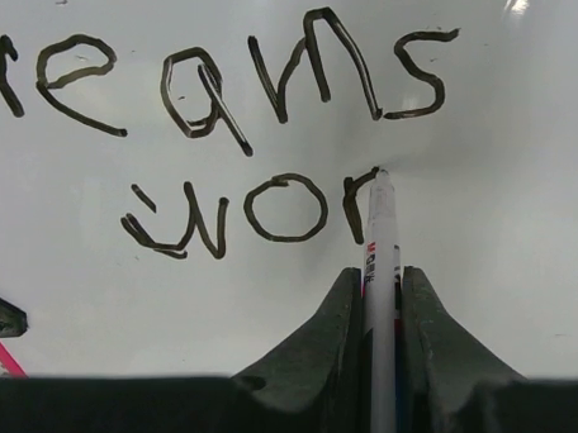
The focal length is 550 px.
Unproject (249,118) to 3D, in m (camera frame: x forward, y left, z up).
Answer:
(0.183, 0.012, 0.032)

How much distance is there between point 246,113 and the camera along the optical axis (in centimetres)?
18.2

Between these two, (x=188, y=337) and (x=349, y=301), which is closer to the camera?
(x=349, y=301)

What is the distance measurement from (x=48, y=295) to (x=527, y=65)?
20.9 centimetres

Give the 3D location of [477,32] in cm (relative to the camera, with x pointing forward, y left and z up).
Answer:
(15.5, -5.5, 5.5)

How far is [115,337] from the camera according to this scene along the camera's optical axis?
262 millimetres

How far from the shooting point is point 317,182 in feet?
0.643

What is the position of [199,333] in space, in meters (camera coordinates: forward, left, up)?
(0.256, 0.039, -0.052)

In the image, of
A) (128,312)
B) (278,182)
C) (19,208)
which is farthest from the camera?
(128,312)

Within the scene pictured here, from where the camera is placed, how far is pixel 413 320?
103 mm

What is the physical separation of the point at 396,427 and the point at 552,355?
193 mm

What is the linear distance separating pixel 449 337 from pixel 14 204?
0.179m

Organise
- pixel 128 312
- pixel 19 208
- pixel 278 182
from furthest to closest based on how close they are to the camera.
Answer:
pixel 128 312 → pixel 19 208 → pixel 278 182

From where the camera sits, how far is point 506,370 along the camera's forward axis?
0.079m

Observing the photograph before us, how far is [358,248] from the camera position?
0.213 meters

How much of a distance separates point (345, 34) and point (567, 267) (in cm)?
13.1

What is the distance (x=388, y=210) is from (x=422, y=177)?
0.034 metres

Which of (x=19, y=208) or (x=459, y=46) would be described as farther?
(x=19, y=208)

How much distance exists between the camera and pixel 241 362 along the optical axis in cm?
26.7

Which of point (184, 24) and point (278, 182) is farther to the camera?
point (278, 182)

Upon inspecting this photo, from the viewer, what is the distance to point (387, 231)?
152 mm

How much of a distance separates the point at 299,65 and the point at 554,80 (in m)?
0.080

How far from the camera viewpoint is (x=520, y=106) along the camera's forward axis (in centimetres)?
16.7
